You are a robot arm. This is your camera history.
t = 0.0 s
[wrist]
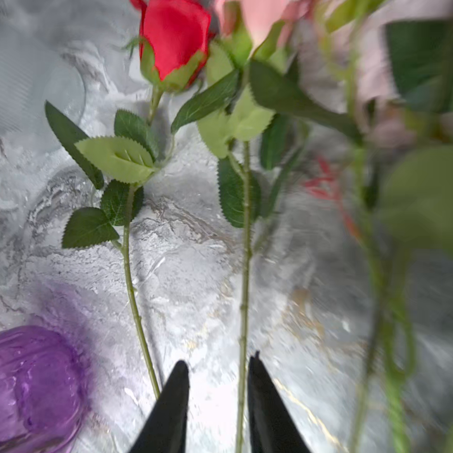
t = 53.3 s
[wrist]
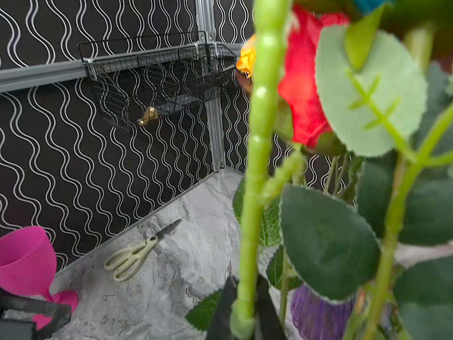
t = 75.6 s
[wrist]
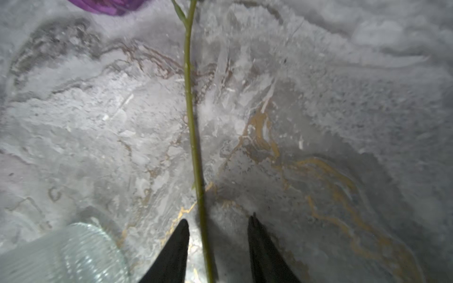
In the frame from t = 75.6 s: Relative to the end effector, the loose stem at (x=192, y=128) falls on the left.
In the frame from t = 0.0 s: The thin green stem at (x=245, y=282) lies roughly 3in from the fingertips.
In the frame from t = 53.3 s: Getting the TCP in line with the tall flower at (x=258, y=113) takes 0in to the right and 3in up.
